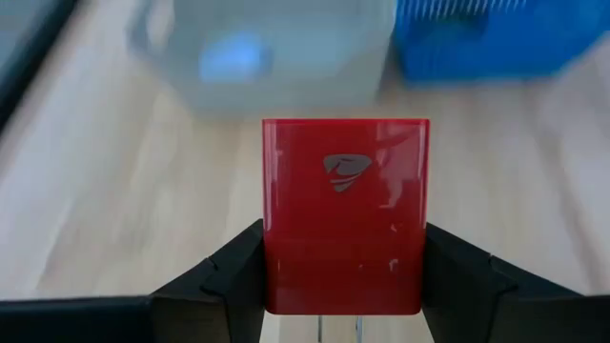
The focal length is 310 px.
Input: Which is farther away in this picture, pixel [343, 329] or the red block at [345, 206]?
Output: pixel [343, 329]
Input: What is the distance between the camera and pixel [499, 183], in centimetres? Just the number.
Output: 21.4
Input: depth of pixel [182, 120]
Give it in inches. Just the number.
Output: 11.1
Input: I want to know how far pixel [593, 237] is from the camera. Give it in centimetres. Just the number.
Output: 19.0
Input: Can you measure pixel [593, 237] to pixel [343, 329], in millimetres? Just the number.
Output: 166
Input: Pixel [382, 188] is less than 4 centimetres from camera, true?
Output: no
